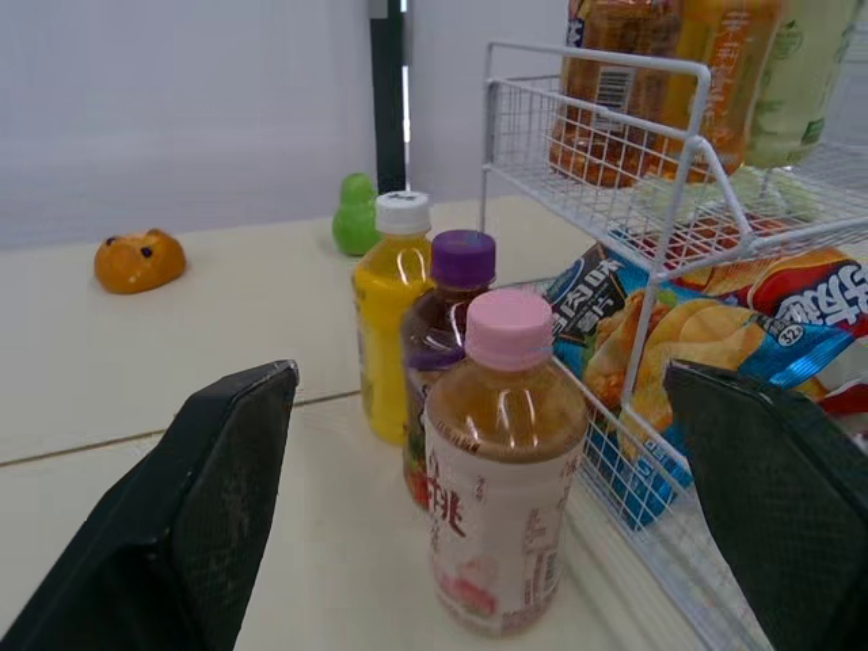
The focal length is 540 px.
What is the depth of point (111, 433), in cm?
35.4
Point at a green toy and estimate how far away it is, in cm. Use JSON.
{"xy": [354, 213], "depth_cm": 57.9}
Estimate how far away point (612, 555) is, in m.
0.271
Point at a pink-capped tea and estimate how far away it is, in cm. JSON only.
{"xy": [502, 461], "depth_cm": 18.3}
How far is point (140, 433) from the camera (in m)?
0.355
